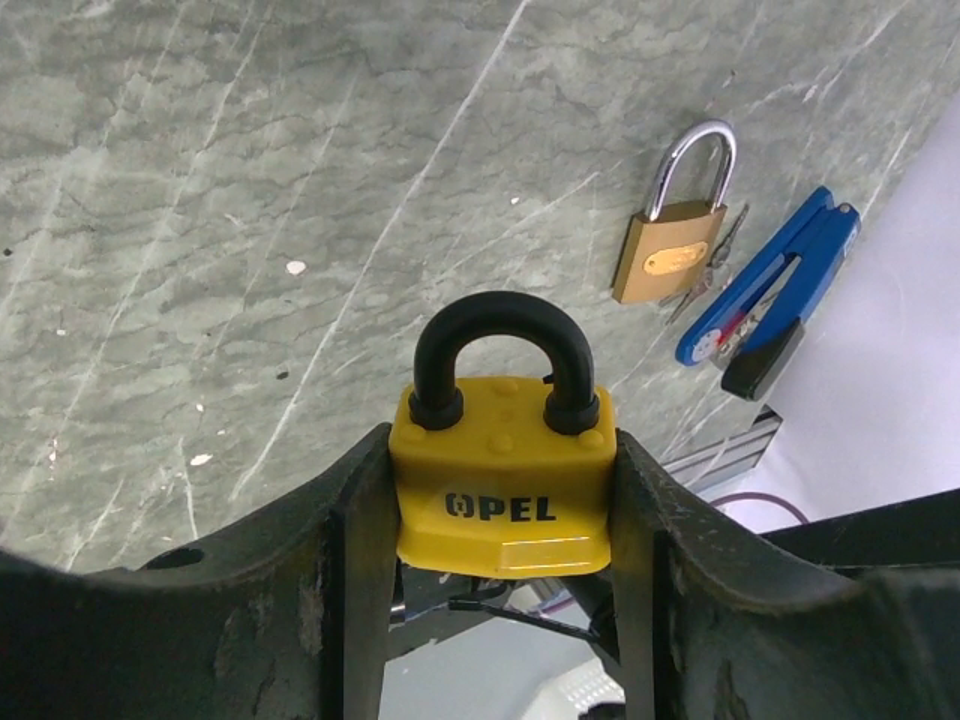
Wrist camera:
Q1. What depth would a depth sensor at the camera report for the black shackle? Roughly is fine. Tell me briefly.
A1. 11 cm, roughly.

Q2. is the yellow padlock at pixel x=501, y=441 thinner than 10 cm across
A2. yes

Q3. Find the distance between the gold lock at pixel x=674, y=228 and the camera. Roughly is fine. Tell me briefly.
A3. Approximately 34 cm.

Q4. What's the range from the camera to the yellow padlock at pixel x=501, y=441? Roughly is fine. Tell me briefly.
A4. The depth is 12 cm.

